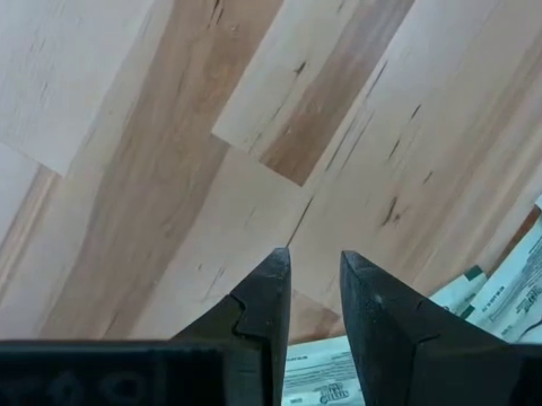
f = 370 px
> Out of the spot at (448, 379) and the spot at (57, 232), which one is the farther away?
The spot at (57, 232)
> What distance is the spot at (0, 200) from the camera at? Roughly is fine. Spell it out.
Six inches
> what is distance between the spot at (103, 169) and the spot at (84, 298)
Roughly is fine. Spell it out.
Two inches
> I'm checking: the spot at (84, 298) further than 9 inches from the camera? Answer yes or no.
No
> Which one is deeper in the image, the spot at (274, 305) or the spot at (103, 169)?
The spot at (103, 169)
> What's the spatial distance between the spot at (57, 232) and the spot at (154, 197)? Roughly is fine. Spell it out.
Two inches
